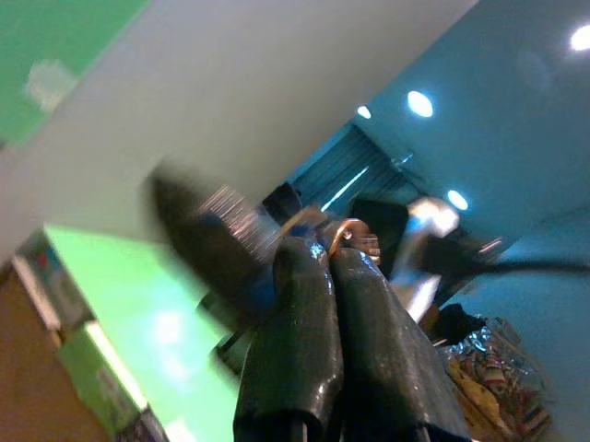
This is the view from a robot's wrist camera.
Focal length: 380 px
depth of the surface at (426, 289) = 17.3 cm
depth of the surface at (272, 126) = 81.9 cm
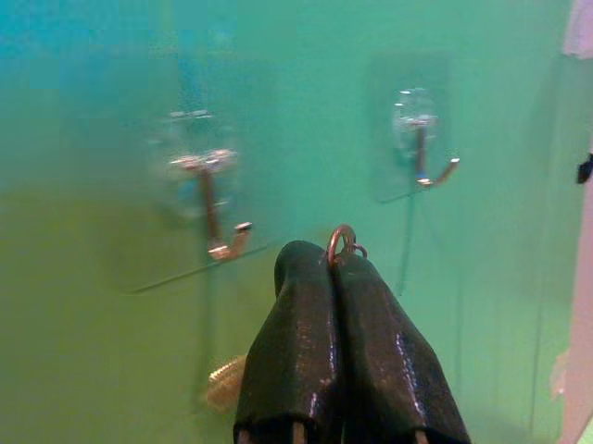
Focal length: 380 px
depth of the surface at (372, 81) = 15.3 cm
depth of the surface at (307, 304) = 6.9 cm
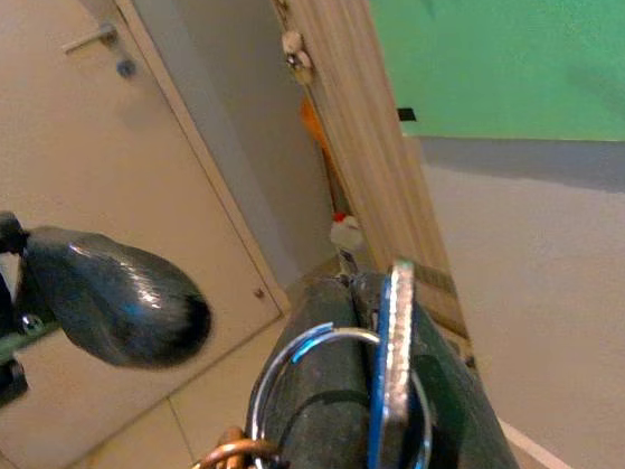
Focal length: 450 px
depth of the surface at (479, 35) = 43.2 cm
depth of the surface at (552, 190) = 48.3 cm
